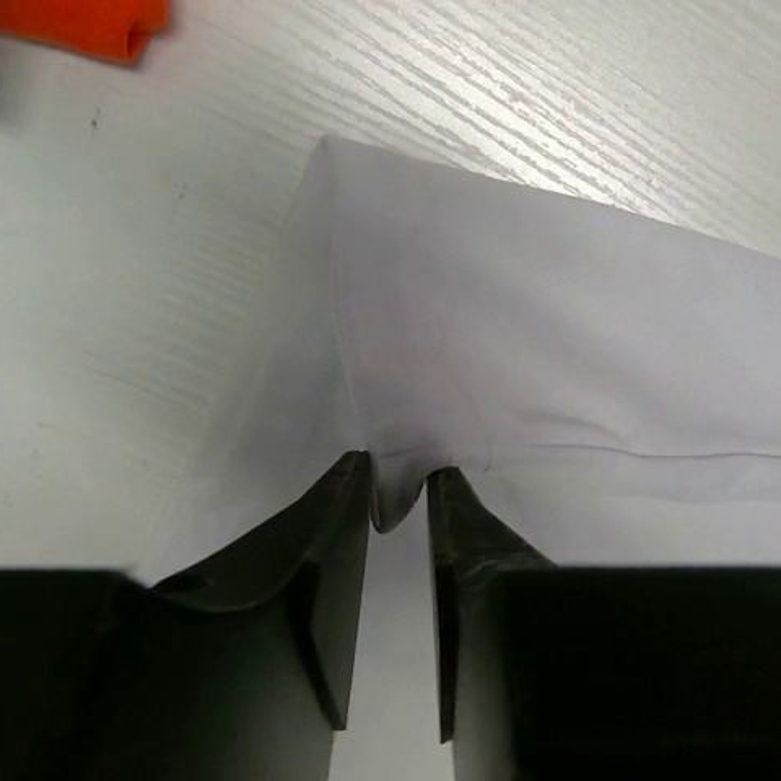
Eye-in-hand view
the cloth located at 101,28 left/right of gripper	Left.
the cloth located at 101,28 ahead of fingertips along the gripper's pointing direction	63 mm.
